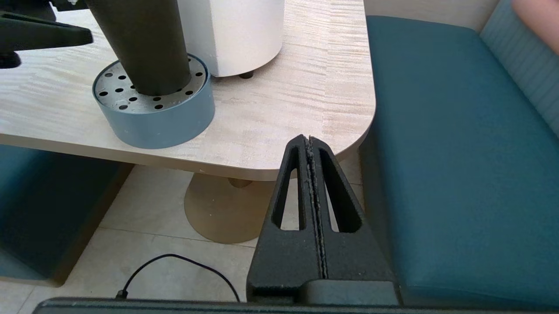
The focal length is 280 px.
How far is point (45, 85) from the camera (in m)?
0.375
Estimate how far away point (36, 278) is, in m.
0.846
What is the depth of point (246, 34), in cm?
34.4
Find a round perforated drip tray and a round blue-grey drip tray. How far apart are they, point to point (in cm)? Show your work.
Round perforated drip tray: pixel (117, 95), depth ≈ 28.9 cm
Round blue-grey drip tray: pixel (154, 121), depth ≈ 27.9 cm
Gap across the image ≈ 5.2 cm
Depth gap = 28.9 − 27.9 = 1.0 cm
Straight-line distance = √(gap across the image² + depth gap²) = √(5.2² + 1.0²) = 5.3 cm
